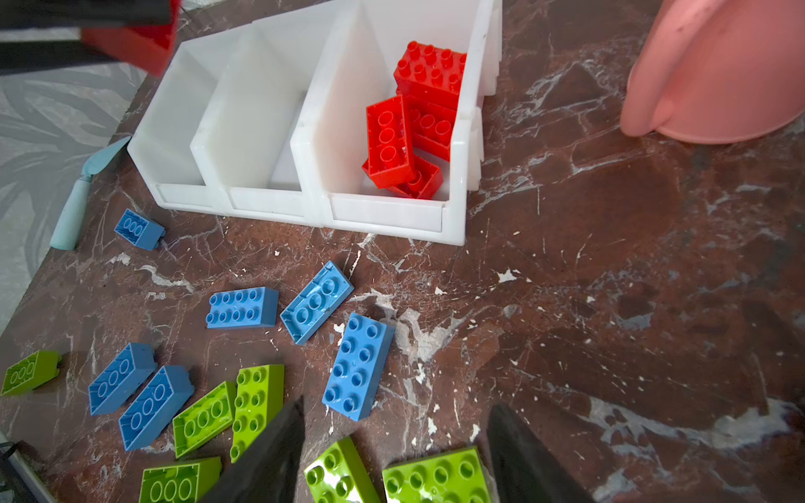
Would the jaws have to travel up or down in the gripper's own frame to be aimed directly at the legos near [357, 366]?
Down
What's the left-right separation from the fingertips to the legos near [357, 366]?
Left: 23 millimetres
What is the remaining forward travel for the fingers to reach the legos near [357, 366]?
87 millimetres
